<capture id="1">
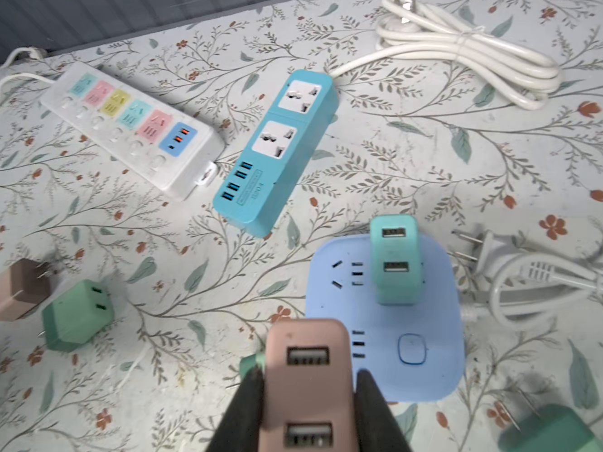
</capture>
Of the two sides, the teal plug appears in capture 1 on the left.
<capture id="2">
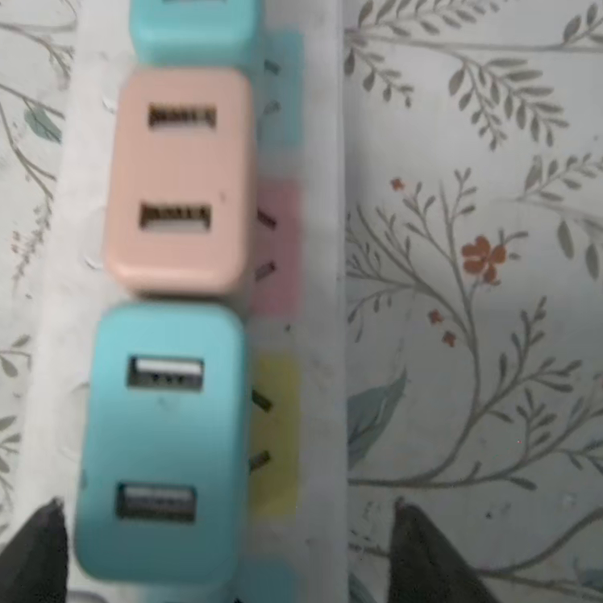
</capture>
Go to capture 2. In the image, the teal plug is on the left.
